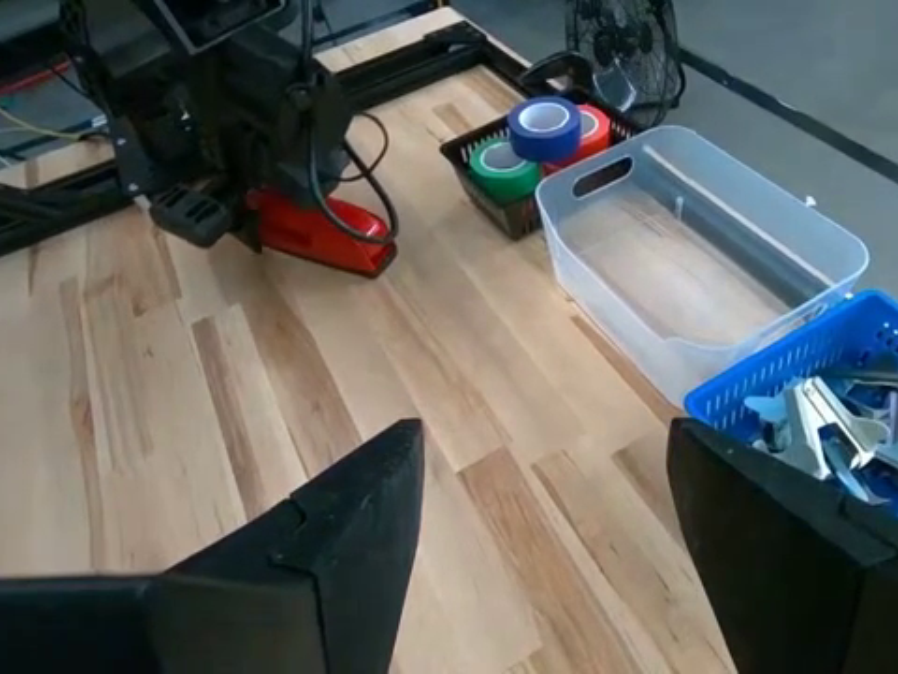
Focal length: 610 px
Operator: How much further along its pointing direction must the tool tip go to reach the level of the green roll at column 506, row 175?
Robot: Approximately 429 millimetres
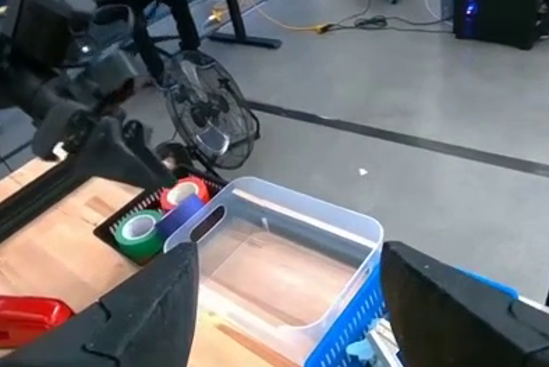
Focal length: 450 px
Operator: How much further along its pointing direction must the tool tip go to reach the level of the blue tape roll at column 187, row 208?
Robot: Approximately 406 millimetres
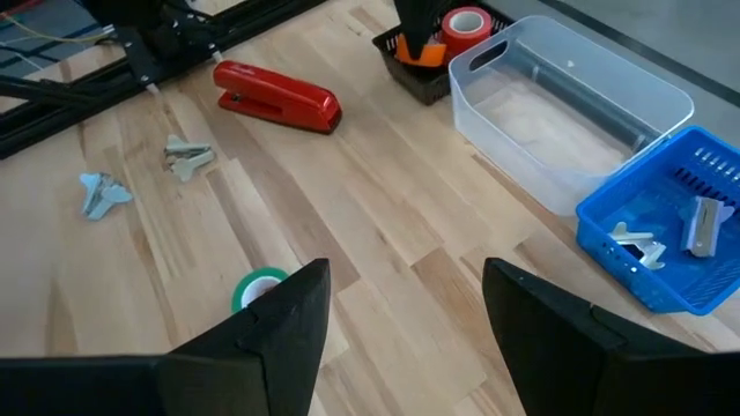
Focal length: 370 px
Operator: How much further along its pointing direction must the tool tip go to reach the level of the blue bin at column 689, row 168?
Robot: Approximately 253 millimetres
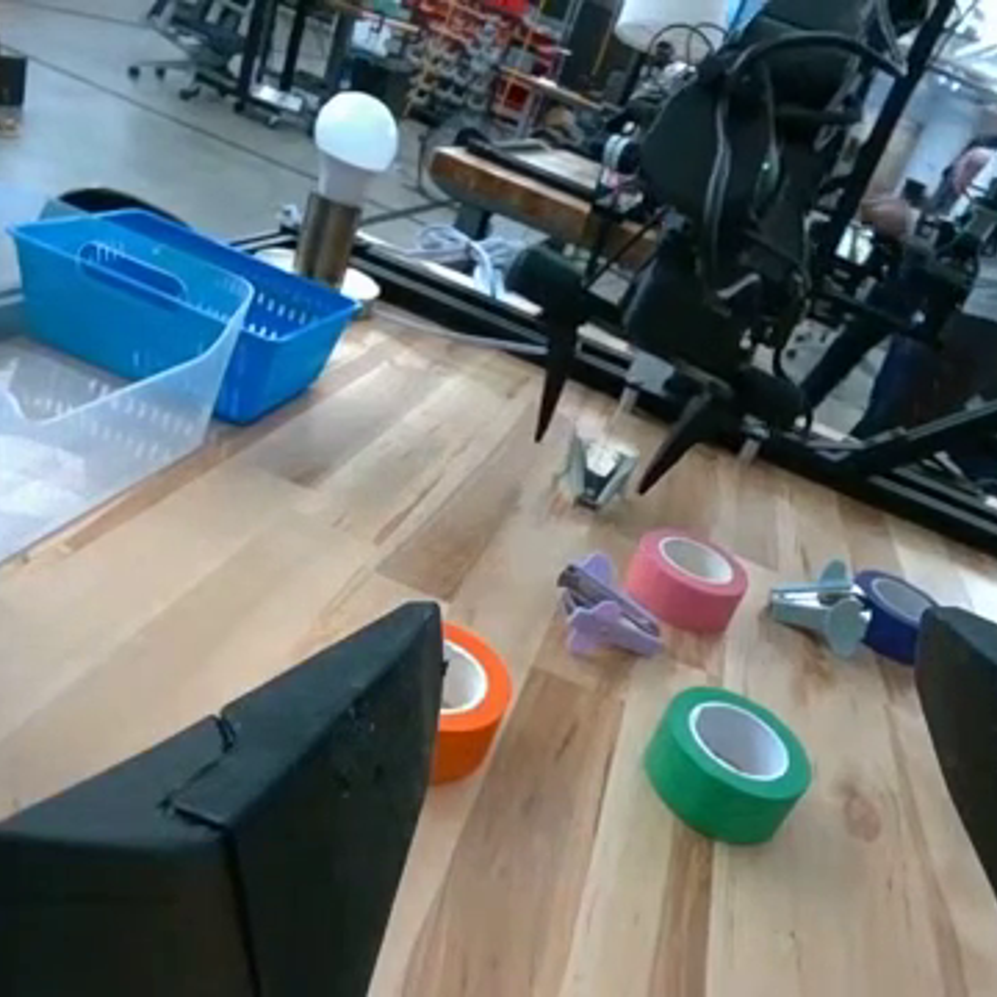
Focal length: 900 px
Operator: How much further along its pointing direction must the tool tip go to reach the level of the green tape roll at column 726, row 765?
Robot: Approximately 191 millimetres
